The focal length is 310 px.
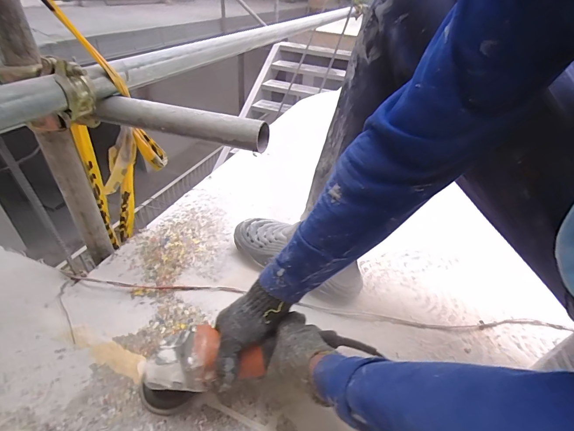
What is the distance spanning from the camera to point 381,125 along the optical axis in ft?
1.041

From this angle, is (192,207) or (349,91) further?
(192,207)

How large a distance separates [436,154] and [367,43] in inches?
8.89

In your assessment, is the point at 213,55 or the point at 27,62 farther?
the point at 213,55

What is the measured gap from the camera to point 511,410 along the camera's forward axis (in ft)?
0.649

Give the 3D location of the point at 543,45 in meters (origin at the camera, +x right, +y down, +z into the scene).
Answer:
(0.182, -0.121, 0.219)

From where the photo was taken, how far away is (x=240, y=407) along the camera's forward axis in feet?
1.498

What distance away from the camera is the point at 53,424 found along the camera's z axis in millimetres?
421

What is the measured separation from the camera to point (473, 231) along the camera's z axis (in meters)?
0.766

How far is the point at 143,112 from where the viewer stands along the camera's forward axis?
1.597 feet

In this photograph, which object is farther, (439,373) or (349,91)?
(349,91)

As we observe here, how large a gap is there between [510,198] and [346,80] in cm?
28.2

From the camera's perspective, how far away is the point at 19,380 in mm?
458

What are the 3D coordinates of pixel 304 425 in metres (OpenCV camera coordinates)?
(0.025, 0.300, 0.441)

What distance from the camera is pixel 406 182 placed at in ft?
1.023

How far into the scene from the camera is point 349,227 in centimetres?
35.1

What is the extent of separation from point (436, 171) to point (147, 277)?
1.852ft

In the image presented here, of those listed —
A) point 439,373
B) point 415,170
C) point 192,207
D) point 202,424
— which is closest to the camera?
point 439,373

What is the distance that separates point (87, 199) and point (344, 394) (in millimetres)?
576

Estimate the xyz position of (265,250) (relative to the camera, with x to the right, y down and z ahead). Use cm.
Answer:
(-4.4, 7.2, 64.0)

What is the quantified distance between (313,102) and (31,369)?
5.110 ft

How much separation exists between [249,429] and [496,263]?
65.2 centimetres

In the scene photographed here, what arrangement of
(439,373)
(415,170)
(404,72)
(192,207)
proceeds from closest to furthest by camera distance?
(439,373) → (415,170) → (404,72) → (192,207)
